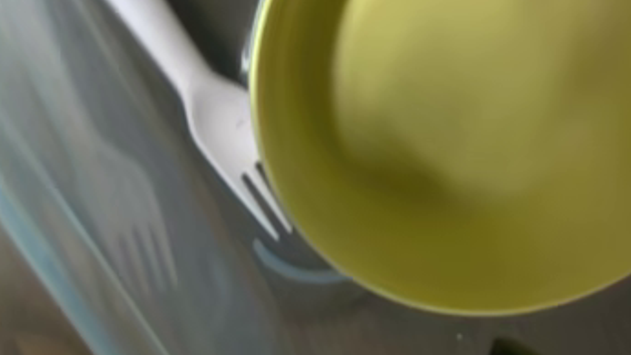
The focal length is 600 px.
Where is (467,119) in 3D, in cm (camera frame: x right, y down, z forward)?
(4.4, -1.7, 18.3)

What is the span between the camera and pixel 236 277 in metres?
0.221

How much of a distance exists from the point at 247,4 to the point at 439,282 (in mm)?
103

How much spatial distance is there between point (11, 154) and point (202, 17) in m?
0.083

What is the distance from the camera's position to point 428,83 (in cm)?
18.1

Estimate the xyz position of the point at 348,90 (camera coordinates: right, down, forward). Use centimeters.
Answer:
(0.9, -2.6, 17.7)

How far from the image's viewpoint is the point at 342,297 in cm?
22.9

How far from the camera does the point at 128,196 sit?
0.206 meters

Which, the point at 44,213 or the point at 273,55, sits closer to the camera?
the point at 273,55

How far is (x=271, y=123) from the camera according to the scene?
5.82 inches

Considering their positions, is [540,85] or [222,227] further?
[222,227]

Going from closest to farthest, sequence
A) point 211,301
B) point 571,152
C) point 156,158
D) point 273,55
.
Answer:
point 273,55
point 571,152
point 156,158
point 211,301

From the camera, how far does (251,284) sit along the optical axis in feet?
0.729

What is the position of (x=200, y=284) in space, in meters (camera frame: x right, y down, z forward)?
(-0.044, 0.040, 0.220)

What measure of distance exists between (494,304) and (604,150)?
5.1 centimetres

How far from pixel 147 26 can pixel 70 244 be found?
3.38 inches

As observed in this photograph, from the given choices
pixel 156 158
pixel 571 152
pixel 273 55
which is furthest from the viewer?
pixel 156 158

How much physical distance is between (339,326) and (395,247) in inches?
2.98

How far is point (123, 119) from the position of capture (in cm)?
19.7

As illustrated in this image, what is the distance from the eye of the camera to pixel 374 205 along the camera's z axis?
0.584 feet

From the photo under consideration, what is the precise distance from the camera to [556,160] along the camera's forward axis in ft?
0.575

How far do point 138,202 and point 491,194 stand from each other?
117 millimetres

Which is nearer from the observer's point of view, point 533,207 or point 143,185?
point 533,207
